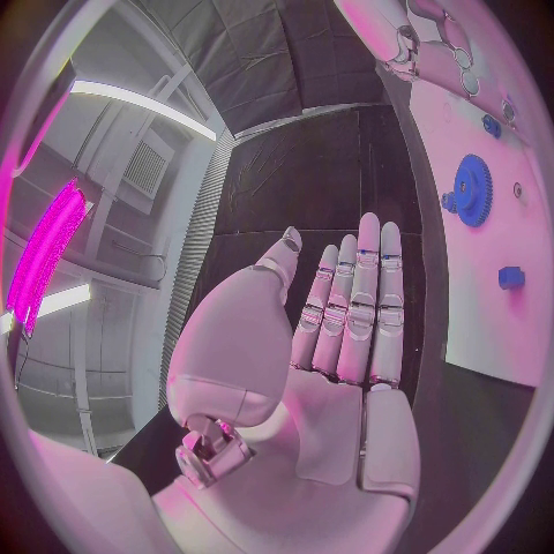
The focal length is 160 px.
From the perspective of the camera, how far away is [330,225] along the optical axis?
69.4cm

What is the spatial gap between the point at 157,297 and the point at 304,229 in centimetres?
164.0

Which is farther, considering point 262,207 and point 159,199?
point 159,199

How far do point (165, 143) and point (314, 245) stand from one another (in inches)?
87.82

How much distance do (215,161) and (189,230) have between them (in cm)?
63.8

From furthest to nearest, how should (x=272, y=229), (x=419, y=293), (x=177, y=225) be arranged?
1. (x=177, y=225)
2. (x=272, y=229)
3. (x=419, y=293)

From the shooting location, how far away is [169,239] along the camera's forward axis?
1.45m

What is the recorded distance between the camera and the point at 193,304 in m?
1.06

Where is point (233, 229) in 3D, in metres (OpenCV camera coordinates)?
(-0.310, -0.273, 1.005)

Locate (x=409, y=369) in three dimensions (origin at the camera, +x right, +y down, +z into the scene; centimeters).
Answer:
(48.7, 27.2, 43.0)

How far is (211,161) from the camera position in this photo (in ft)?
4.63

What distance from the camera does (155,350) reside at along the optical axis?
1284 millimetres

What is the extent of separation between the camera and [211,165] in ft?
4.54

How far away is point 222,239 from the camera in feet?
3.42

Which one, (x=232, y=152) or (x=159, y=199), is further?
(x=159, y=199)

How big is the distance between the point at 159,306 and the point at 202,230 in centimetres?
83.4

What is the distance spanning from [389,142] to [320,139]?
1.346ft

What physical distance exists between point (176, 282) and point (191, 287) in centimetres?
30.2

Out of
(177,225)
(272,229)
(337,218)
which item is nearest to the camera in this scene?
(337,218)

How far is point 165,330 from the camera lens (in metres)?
1.26

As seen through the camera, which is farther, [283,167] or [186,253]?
[186,253]

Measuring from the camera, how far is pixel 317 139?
0.80 meters

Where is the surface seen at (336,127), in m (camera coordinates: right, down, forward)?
(0.350, -0.753, 0.754)
